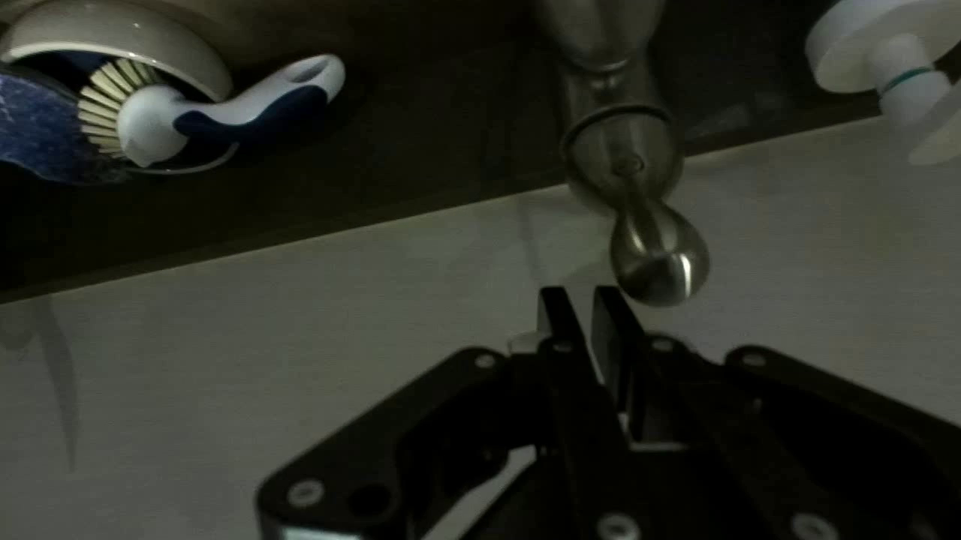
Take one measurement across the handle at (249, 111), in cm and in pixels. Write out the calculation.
Physical size ≈ 10.5 cm
Edges: (183, 134), (344, 78)
Size in the image = √((344 - 183)² + (134 - 78)²) = 170 px
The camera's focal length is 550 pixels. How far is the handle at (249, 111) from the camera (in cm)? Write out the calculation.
Depth = focal length × physical size / size in the image = 550 × 10.5 / 170 = 34.0 cm
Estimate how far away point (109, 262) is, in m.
0.42
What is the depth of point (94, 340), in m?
0.42
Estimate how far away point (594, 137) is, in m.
0.23
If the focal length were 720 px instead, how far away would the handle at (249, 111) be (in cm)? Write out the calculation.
Depth = focal length × physical size / size in the image = 720 × 10.5 / 170 = 44.5 cm
